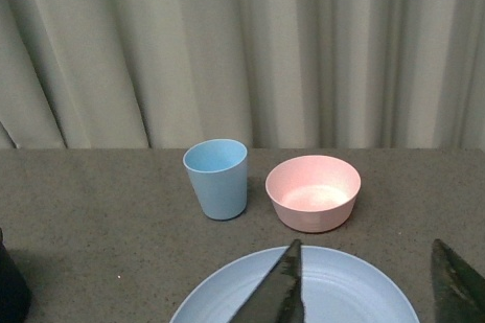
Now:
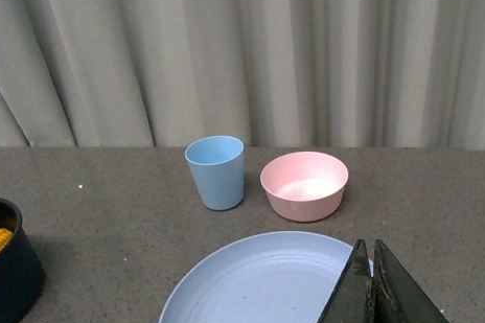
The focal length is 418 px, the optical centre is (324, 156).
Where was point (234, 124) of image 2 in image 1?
[235, 125]
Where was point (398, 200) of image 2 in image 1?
[413, 207]
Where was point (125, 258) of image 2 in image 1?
[120, 275]
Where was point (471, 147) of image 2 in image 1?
out of view
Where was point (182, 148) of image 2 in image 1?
[179, 151]
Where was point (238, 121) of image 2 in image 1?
[240, 122]
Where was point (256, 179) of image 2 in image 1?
[260, 184]
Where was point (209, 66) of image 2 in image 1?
[208, 63]
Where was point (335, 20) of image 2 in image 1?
[343, 13]
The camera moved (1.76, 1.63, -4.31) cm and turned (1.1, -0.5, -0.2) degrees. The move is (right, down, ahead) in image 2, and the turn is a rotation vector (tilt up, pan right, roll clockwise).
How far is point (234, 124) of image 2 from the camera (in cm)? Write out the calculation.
Same point in image 1: (235, 125)
Lens distortion: small
Without the rotation = (235, 125) rotated by (-1.1, 0.5, 0.2) degrees = (239, 133)
Parallax in y = 133 - 124 = 9 px, too small to triangulate
Estimated depth ≈ 71.4 cm
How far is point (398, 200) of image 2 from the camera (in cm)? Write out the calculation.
Same point in image 1: (413, 207)
Lens distortion: small
Without the rotation = (413, 207) rotated by (-1.1, 0.5, 0.2) degrees = (417, 216)
Parallax in x = 417 - 398 = 19 px
Pixels from centre = 417 - 324 = 93 px
Depth = (focal length · move right - pixels from centre · move ahead) / parallax = (418 · 1.76 - 93 · (-4.31)) / 19 = (735.68 - (-400.83)) / 19 = 1136.51 / 19 = 59.8 cm
